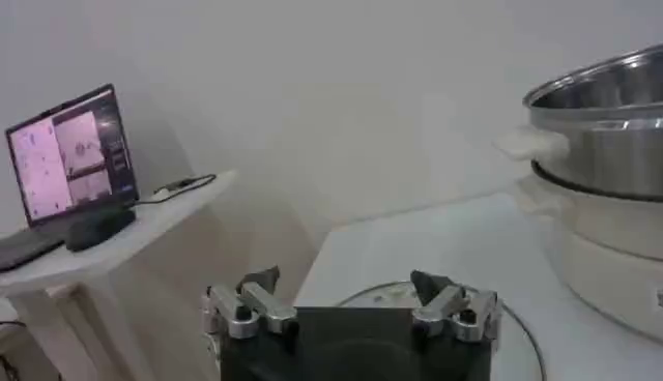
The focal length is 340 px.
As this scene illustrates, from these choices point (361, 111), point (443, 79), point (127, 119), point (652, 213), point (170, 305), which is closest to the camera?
point (652, 213)

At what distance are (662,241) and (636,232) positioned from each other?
0.016m

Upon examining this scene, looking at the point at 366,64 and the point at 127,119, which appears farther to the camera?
the point at 127,119

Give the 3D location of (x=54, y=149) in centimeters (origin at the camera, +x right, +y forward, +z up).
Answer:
(-64.8, 79.8, 9.8)

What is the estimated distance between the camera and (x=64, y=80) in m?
0.886

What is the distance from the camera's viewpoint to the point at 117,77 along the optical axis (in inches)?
32.96

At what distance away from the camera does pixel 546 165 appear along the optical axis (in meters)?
0.343

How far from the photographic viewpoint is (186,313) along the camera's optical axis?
3.578ft

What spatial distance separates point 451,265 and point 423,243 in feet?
0.292

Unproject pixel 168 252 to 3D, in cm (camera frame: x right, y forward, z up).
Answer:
(-47.8, 100.9, -18.1)

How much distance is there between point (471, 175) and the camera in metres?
0.684

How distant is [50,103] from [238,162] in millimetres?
577

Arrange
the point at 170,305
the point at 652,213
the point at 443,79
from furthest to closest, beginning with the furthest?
1. the point at 170,305
2. the point at 443,79
3. the point at 652,213

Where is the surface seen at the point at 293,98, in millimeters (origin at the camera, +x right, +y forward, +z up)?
(-76, 732, 197)

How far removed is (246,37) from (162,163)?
405mm

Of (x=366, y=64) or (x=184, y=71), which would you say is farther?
(x=184, y=71)

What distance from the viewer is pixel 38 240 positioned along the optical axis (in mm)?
587

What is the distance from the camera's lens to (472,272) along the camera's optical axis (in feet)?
1.584

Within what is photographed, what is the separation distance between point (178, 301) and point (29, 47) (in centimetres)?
80.8

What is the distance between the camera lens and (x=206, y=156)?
0.849m

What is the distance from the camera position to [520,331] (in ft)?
1.192

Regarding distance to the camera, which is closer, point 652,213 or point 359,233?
point 652,213

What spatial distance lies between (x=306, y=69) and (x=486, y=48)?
340mm
